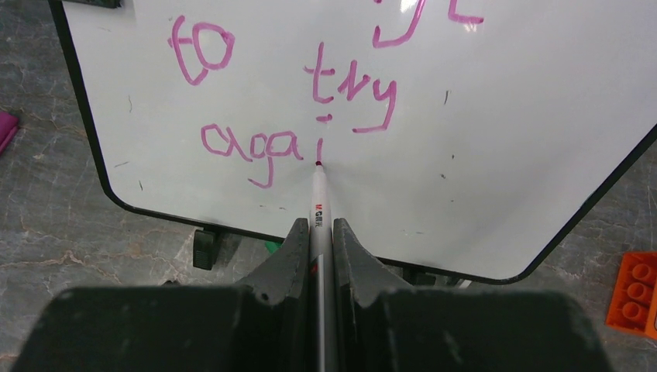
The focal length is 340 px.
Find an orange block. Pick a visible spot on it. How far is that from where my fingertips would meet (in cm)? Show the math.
Where the fingertips would meet: at (324, 226), depth ≈ 14.9 cm
Orange block: at (633, 308), depth ≈ 25.3 cm
Ahead = object depth - fingertip depth = 25.3 - 14.9 = 10.4 cm
Right of the fingertips ≈ 23.5 cm
Down from the fingertips ≈ 7.5 cm
Distance = √(ahead² + right² + down²) = √(10.4² + 23.5² + 7.5²) = 26.8 cm
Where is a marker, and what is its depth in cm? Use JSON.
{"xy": [322, 332], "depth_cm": 8.6}
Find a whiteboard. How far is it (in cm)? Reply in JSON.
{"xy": [498, 112], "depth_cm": 16.1}
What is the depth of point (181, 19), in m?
0.15
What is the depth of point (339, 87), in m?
0.16
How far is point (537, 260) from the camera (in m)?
0.22
